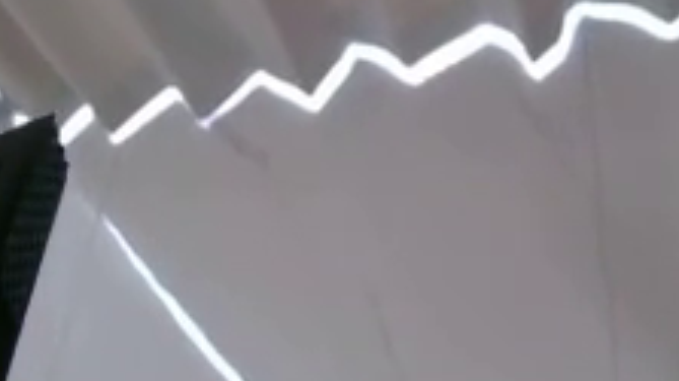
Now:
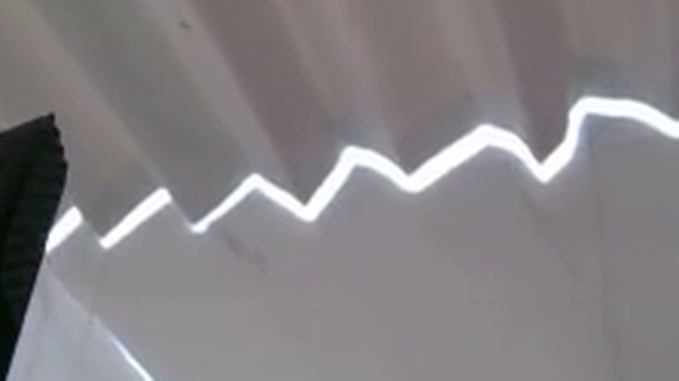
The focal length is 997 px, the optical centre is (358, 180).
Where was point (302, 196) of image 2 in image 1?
[307, 88]
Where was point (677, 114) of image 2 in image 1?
[668, 16]
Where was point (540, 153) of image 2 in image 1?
[535, 52]
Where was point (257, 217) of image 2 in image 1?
[261, 113]
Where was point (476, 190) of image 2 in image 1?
[473, 87]
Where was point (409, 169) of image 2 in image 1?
[410, 62]
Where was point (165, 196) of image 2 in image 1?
[174, 94]
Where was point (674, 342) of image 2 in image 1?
[657, 228]
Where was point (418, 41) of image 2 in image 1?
out of view
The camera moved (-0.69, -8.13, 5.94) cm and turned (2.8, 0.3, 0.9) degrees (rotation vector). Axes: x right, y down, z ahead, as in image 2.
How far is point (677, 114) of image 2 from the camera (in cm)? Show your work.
Match in image 1: (668, 16)
Lens distortion: small
Corrected for the turn = (668, 16) rotated by (-2.8, -0.3, -0.9) degrees = (658, 61)
Parallax in y = 61 − 114 = -53 px
Pixels from centre = 61 − 180 = -119 px
Depth = (focal length × move down − pixels from centre × move ahead) ÷ parallax = (997 × (-8.13) − (-119) × 5.94) ÷ (-53) = (-8105.61 − (-706.86)) ÷ (-53) = -7398.75 ÷ (-53) = 139.6 cm
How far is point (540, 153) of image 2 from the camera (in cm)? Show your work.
Match in image 1: (535, 52)
Lens distortion: small
Corrected for the turn = (535, 52) rotated by (-2.8, -0.3, -0.9) degrees = (527, 99)
Parallax in y = 99 − 153 = -54 px
Pixels from centre = 99 − 180 = -81 px
Depth = (focal length × move down − pixels from centre × move ahead) ÷ parallax = (997 × (-8.13) − (-81) × 5.94) ÷ (-54) = (-8105.61 − (-481.14)) ÷ (-54) = -7624.47 ÷ (-54) = 141.2 cm
